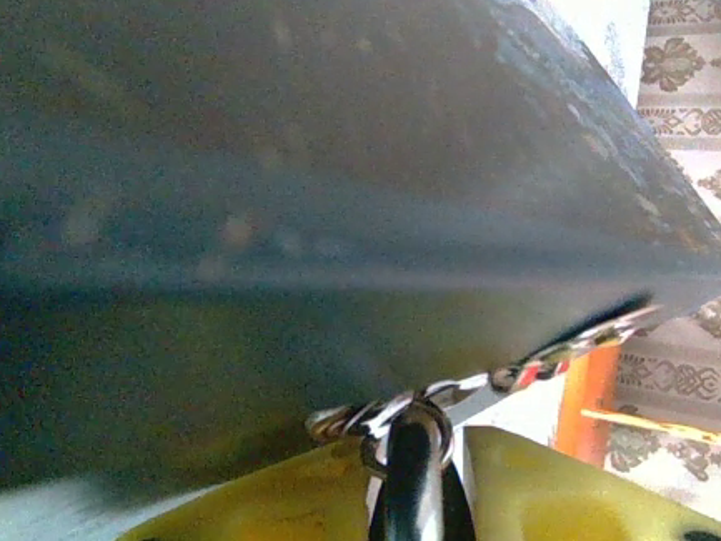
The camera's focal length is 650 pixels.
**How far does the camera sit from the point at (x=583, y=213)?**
83 millimeters

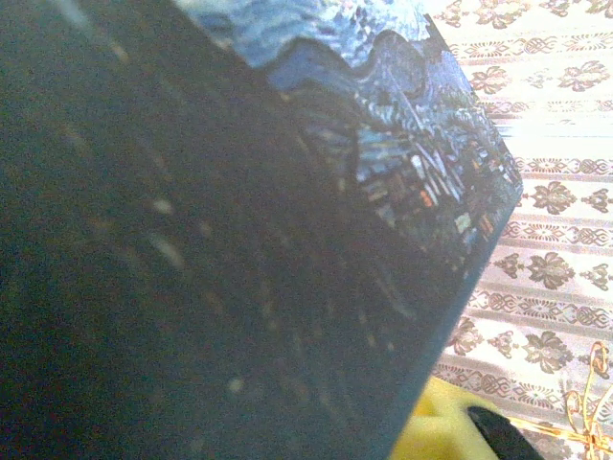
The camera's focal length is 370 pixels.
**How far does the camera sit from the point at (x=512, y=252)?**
680 millimeters

